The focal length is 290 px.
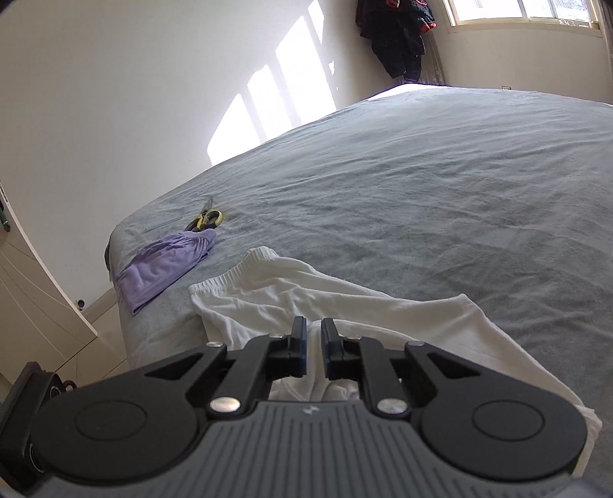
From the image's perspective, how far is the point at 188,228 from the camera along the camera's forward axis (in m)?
0.590

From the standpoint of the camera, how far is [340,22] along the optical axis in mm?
1772

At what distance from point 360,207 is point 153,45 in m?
1.586

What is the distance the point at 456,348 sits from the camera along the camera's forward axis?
187 millimetres

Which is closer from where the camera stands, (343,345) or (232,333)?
(343,345)

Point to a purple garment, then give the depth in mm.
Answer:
[165, 264], 427 mm

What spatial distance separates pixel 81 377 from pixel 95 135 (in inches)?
48.41

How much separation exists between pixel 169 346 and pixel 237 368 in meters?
0.268

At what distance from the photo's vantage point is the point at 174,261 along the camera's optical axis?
16.90 inches

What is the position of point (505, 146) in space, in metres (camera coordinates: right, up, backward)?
(0.404, 0.222, -0.452)

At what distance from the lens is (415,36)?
1679 mm

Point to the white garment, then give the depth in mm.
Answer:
(383, 307), 235 mm

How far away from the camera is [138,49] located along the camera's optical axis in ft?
3.397

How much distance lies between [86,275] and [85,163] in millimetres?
616

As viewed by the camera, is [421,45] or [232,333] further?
[421,45]

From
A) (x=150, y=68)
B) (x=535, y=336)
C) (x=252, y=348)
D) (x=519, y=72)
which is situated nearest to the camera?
(x=252, y=348)

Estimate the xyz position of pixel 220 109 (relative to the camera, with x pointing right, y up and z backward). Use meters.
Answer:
(-0.525, 0.866, -1.486)

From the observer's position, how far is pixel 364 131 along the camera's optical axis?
819 mm

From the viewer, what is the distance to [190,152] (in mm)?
1458

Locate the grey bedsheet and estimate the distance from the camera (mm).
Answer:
(422, 172), 456 mm
